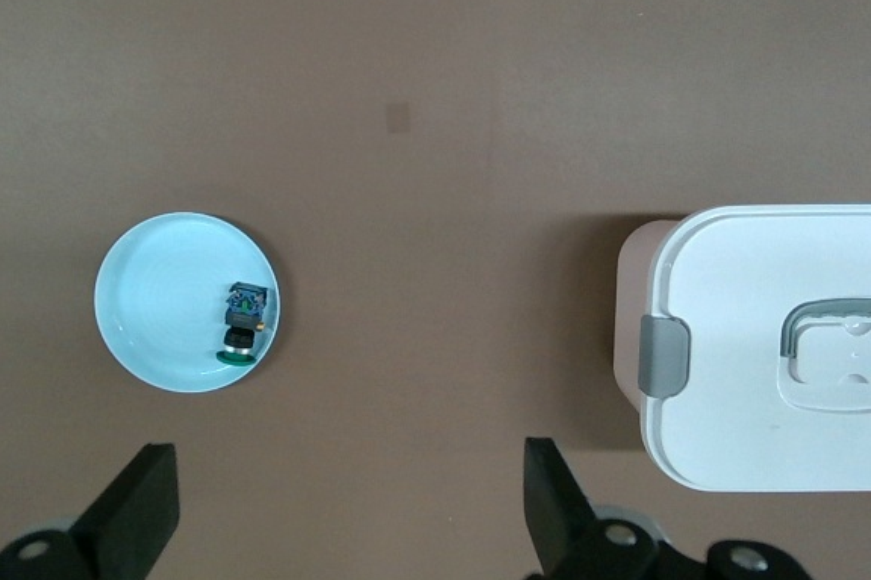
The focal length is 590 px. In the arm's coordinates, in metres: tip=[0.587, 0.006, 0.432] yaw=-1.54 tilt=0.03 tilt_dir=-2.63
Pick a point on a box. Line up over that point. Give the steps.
Box: at (749, 359)
Where the gripper would land: (374, 239)
Offset right in the image ≈ 0.296 m
Offset up in the image ≈ -0.082 m
Image right, in the arm's axes = (cos(yaw), sin(yaw)) = (cos(-1.54), sin(-1.54)) = (0.031, -1.000)
Image up, in the arm's axes = (-sin(yaw), cos(yaw)) = (1.000, 0.031)
Move = offset right × image right + offset up × image up = 0.296 × (0.031, -1.000) + (-0.082) × (1.000, 0.031) = (-0.073, -0.299) m
Target = tip + move = (0.587, 0.006) + (-0.073, -0.299) = (0.514, -0.293) m
Length of the move = √((-0.073)² + (-0.299)²) = 0.308 m
Lined up already (within 0.02 m)? 0.308 ≥ 0.02, so no
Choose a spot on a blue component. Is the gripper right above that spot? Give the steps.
Blue component: at (243, 318)
Where the gripper would land: (374, 239)
Offset right in the image ≈ -0.130 m
Offset up in the image ≈ -0.071 m
Image right, in the arm's axes = (cos(yaw), sin(yaw)) = (cos(-1.54), sin(-1.54)) = (0.031, -1.000)
Image up, in the arm's axes = (-sin(yaw), cos(yaw)) = (1.000, 0.031)
Move = offset right × image right + offset up × image up = -0.130 × (0.031, -1.000) + (-0.071) × (1.000, 0.031) = (-0.075, 0.128) m
Target = tip + move = (0.587, 0.006) + (-0.075, 0.128) = (0.512, 0.134) m
Length of the move = √((-0.075)² + 0.128²) = 0.148 m
Lined up (within 0.02 m)? 0.148 ≥ 0.02, so no
